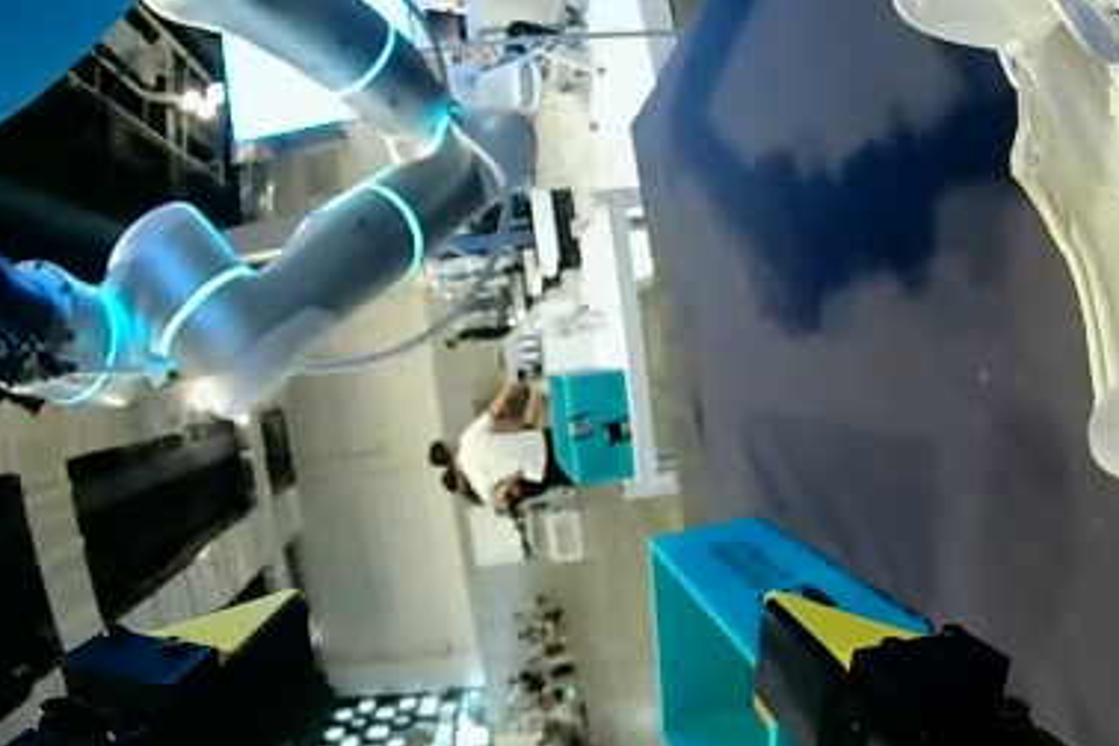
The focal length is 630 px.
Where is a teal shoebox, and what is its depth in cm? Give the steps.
Pixel: (590, 424)
Endpoints: (585, 371), (596, 483)
Apparent size = √((596 − 585)² + (483 − 371)²) = 113 px
Actual size ≈ 29.3 cm
Depth = focal length × actual size / apparent size = 630 × 29.3 / 113 = 163.4 cm
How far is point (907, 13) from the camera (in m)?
0.149
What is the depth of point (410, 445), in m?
7.748
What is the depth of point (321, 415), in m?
7.722
